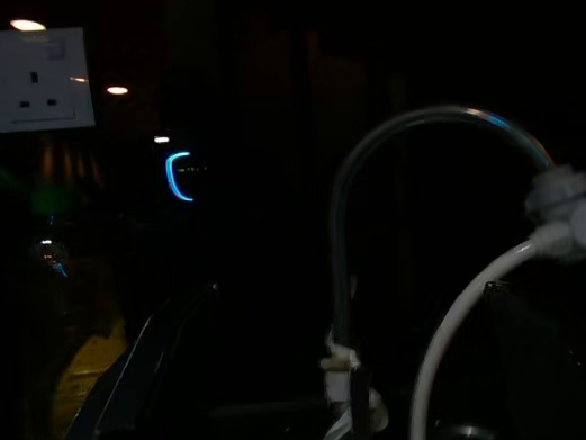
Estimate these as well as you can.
3D distance between point x=441, y=113 and the curved tap at x=343, y=258 (centimeters):
12.8
point x=27, y=43 distance from viewpoint (centimeters):
39.8
point x=502, y=287 or point x=332, y=368 farther away:
point x=332, y=368
excess range of the curved tap at x=343, y=258 relative to point x=510, y=303 (centimeters):
25.7
